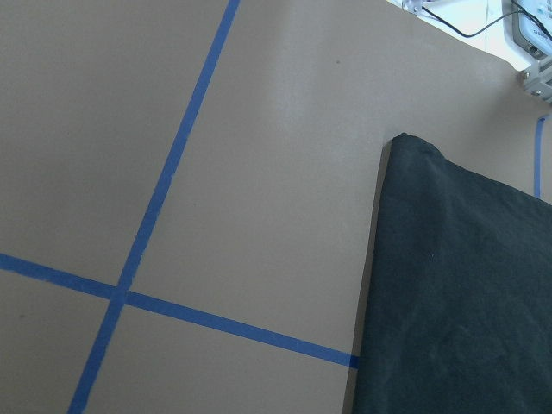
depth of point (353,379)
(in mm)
332 mm
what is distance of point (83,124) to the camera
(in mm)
313 mm
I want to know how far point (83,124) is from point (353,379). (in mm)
299 mm
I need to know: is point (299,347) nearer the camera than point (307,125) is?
yep
